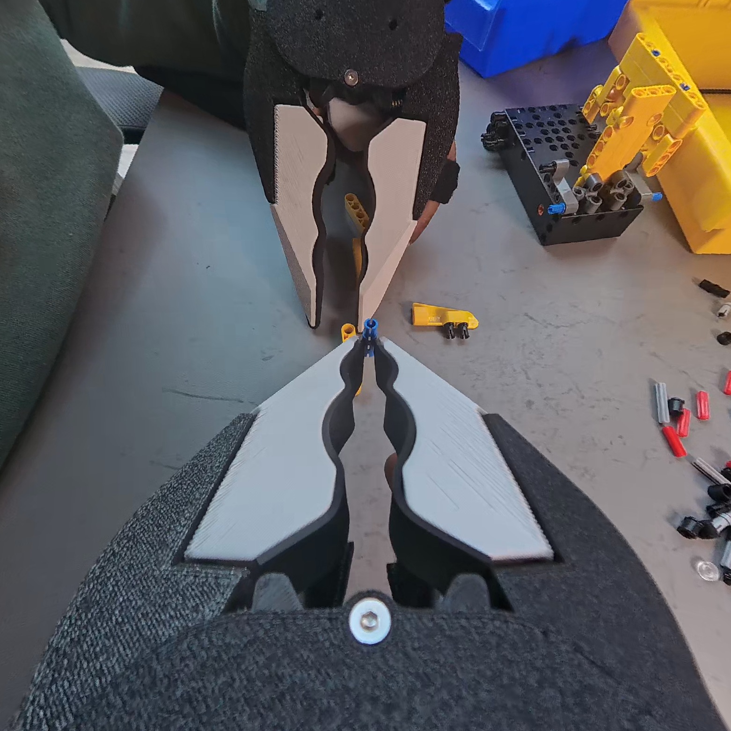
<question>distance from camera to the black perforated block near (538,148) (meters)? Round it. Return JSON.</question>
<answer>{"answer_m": 0.25}</answer>
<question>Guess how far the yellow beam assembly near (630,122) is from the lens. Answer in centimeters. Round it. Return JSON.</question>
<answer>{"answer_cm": 20}</answer>
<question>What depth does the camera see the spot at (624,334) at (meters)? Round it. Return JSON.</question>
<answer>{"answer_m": 0.22}</answer>
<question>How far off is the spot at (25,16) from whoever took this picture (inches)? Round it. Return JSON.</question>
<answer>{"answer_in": 8}</answer>
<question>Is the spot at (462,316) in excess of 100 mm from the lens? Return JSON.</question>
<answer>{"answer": true}</answer>
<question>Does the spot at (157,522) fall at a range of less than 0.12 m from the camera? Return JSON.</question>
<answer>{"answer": true}</answer>
